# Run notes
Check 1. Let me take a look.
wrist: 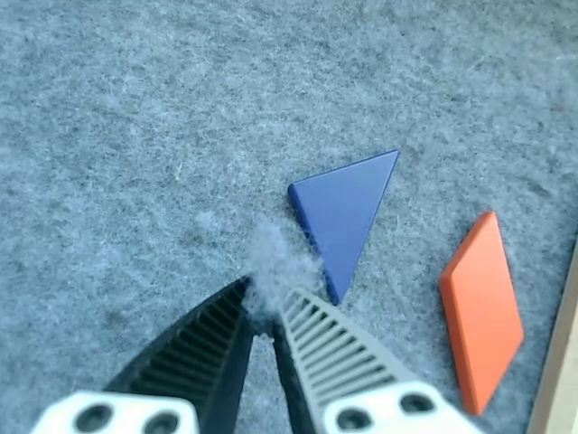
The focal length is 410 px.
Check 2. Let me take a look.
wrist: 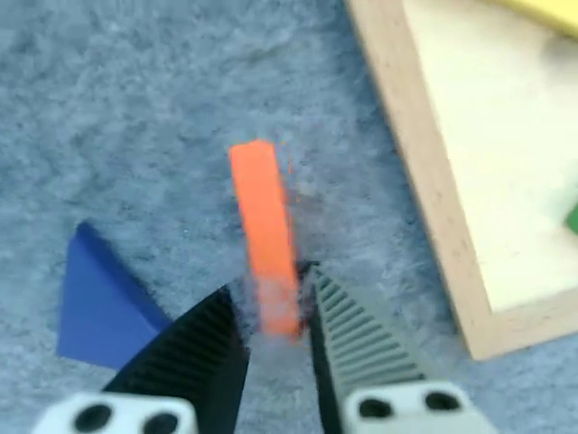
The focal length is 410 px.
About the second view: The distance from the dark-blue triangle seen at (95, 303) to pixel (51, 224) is 24 mm.
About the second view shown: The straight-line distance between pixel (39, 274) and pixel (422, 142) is 108 mm.
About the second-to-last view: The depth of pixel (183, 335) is 96 mm.
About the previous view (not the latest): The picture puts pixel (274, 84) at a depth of 163 mm.
